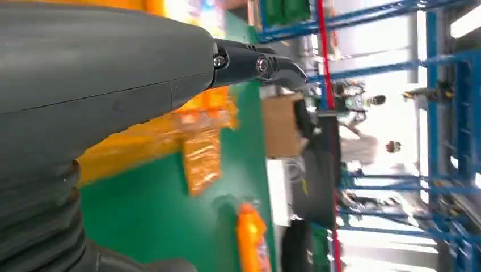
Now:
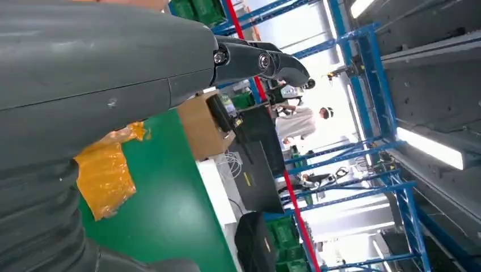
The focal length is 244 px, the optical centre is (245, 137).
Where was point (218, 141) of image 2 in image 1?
[293, 145]
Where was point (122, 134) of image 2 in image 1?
[221, 121]
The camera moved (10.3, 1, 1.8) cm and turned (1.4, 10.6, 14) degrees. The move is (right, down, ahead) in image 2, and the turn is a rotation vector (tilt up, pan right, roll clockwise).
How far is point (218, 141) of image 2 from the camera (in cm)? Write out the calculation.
Same point in image 1: (293, 145)
Lens distortion: small
Corrected for the turn = (293, 145) rotated by (-1.4, -10.6, -14) degrees = (249, 145)
Shift in x = 249 − 218 = 31 px
Pixels from centre = 249 − 245 = 4 px
Depth = (focal length × move right − pixels from centre × move ahead) ÷ shift = (244 × 10.3 − 4 × 1.8) ÷ 31 = (2513.2 − 7.2) ÷ 31 = 2506 ÷ 31 = 80.8 cm
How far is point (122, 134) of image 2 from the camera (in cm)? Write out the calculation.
Same point in image 1: (221, 121)
Lens distortion: small
Corrected for the turn = (221, 121) rotated by (-1.4, -10.6, -14) degrees = (172, 139)
Shift in x = 172 − 122 = 50 px
Pixels from centre = 172 − 245 = -73 px
Depth = (focal length × move right − pixels from centre × move ahead) ÷ shift = (244 × 10.3 − (-73) × 1.8) ÷ 50 = (2513.2 − (-131.4)) ÷ 50 = 2644.6 ÷ 50 = 52.9 cm
